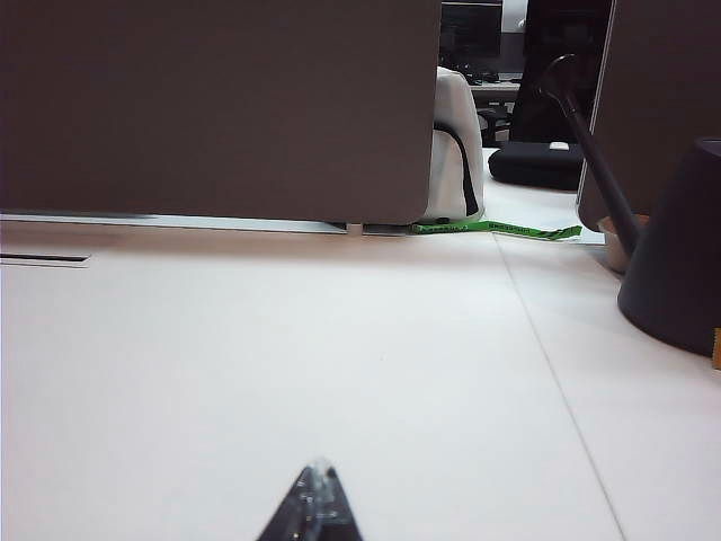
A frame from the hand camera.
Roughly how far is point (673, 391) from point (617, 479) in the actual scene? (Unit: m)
They're about 0.13 m apart.
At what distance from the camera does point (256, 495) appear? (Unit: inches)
Somewhere near 12 in.
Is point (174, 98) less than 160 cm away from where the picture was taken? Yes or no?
yes
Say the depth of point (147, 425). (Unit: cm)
Looks like 36 cm.
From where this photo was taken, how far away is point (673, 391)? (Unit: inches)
The camera is 16 in from point (673, 391).
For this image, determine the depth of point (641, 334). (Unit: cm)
49 cm or so.
